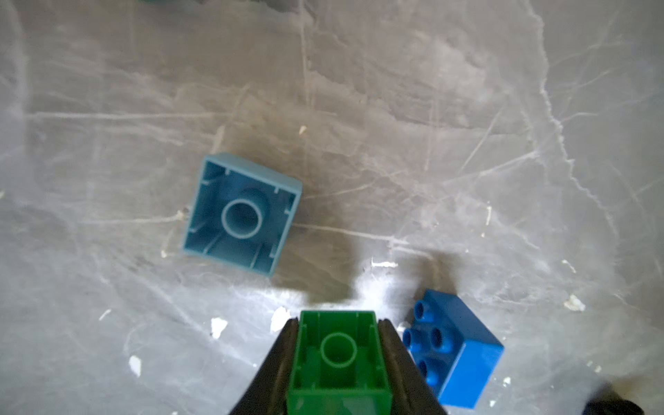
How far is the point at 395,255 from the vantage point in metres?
0.113

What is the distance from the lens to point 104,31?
3.13 inches

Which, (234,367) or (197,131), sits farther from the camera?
(234,367)

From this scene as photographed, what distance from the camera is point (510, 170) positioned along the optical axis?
109 mm

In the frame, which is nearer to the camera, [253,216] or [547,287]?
[253,216]

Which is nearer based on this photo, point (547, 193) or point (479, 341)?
point (479, 341)

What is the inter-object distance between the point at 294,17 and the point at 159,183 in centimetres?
8.0

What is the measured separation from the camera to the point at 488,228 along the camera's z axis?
11.6 cm

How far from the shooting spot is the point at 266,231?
8.9 cm

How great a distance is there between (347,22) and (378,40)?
0.044 ft

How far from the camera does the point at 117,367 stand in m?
0.110

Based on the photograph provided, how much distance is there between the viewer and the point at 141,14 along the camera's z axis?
8.0 centimetres

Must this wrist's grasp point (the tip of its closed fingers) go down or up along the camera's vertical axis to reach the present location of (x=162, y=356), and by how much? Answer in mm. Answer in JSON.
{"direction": "down", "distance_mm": 19}

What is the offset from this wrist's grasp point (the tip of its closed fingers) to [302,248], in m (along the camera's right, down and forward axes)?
(-0.015, -0.030, 0.011)

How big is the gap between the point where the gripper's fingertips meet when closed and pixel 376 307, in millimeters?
32

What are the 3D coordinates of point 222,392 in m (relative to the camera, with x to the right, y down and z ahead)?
(-0.058, 0.093, 0.120)

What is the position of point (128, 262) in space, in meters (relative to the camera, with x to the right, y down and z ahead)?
(-0.088, 0.024, 0.099)

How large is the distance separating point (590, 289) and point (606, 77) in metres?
0.107

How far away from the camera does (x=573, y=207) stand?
0.388 feet

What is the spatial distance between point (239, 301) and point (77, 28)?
112 mm

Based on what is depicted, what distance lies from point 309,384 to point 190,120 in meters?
0.099

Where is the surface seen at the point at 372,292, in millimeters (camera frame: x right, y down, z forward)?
(20, 43, 116)

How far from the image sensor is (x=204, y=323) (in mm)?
110

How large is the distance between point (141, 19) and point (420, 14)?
0.101m

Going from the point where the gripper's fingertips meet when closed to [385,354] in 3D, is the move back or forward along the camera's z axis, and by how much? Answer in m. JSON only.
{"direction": "back", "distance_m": 0.019}
